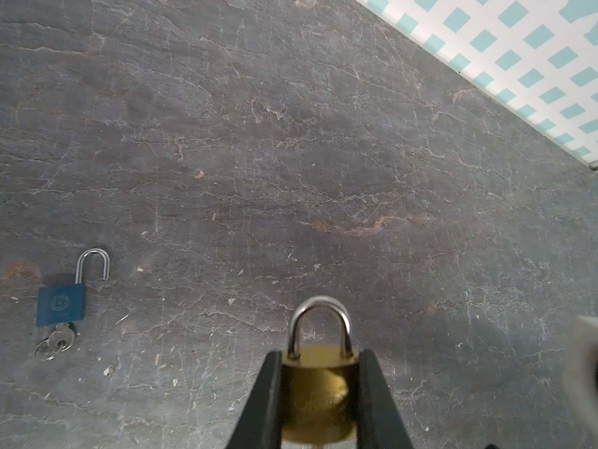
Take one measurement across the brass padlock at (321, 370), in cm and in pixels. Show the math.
True span ≈ 2.1 cm
Opposite edges: (282, 370), (358, 370)
Span in pixels = 358 − 282 = 76 px
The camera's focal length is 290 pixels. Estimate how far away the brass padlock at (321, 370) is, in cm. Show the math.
Depth = focal length × true span / span in pixels = 290 × 2.1 / 76 = 8.0 cm
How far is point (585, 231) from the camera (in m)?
0.532
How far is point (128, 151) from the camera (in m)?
0.253
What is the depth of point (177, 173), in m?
0.265
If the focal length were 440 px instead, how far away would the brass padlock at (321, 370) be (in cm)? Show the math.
Depth = focal length × true span / span in pixels = 440 × 2.1 / 76 = 12.2 cm
